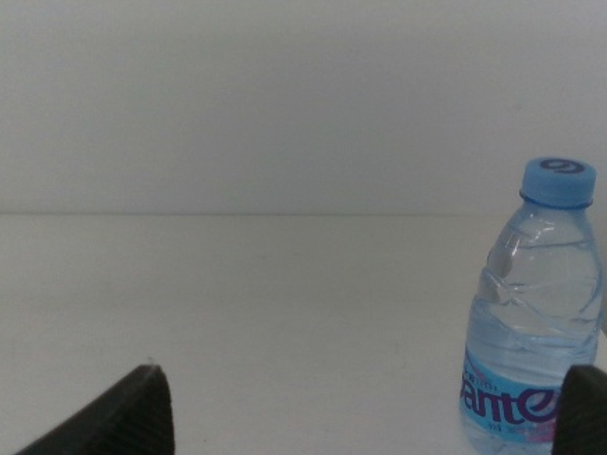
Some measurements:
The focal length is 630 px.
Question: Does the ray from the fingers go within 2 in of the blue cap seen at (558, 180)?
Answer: No

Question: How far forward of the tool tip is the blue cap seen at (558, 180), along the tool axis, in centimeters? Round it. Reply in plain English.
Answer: The approach depth from the fingertips to the blue cap seen at (558, 180) is about 17 cm.

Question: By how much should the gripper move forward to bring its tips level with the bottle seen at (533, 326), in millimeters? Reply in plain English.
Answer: Ignoring sideways offset, the bottle seen at (533, 326) is ahead of the fingertips along the gripper's pointing direction by 167 mm.

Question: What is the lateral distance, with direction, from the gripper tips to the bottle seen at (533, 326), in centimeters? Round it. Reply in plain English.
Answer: To be in line with the bottle seen at (533, 326), the fingertips should slide 9 cm right.

